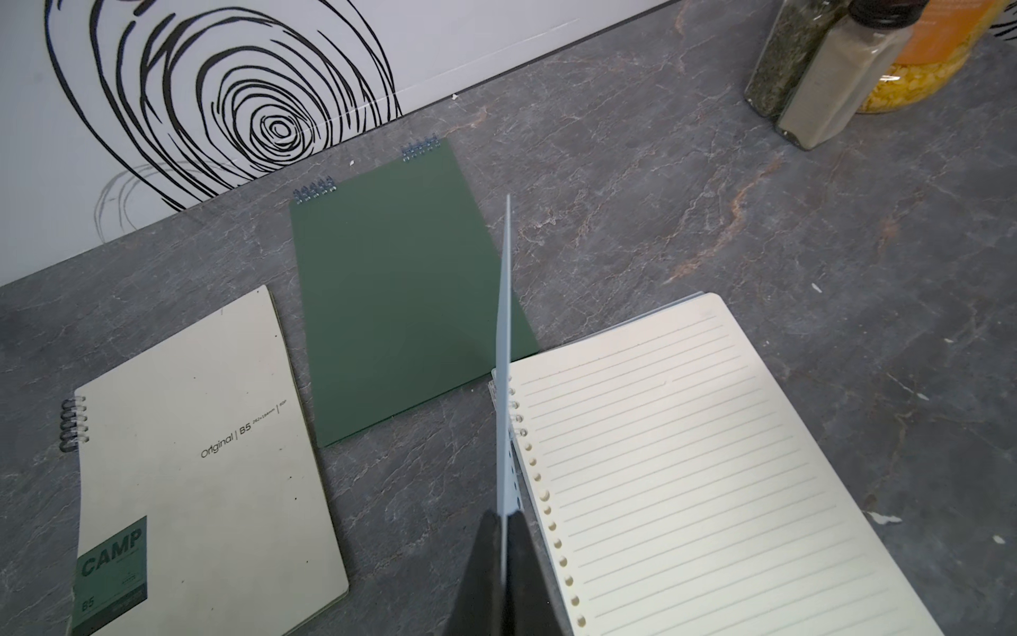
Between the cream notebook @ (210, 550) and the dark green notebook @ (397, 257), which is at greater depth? It's the dark green notebook.
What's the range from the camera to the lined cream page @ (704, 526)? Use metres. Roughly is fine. It's about 0.22 m away.
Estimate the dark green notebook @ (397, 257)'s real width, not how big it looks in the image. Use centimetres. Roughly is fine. 19 cm, roughly.
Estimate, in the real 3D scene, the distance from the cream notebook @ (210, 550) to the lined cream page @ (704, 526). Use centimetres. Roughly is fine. Looks like 34 cm.
